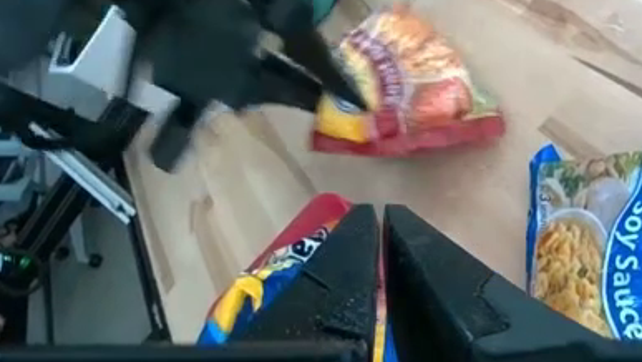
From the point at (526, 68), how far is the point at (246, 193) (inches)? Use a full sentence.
The segment joining the point at (526, 68) and the point at (246, 193) has a length of 10.0 in.
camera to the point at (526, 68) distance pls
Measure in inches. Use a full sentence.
In camera coordinates, the point at (526, 68) has a depth of 12.4 in.
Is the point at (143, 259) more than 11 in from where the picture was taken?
Yes.
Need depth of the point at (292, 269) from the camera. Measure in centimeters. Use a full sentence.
Relative to the camera, the point at (292, 269) sits at a depth of 25.5 cm.
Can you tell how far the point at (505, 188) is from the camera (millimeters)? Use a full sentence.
Seen from the camera, the point at (505, 188) lies at a depth of 301 mm.
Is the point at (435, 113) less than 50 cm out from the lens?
Yes.
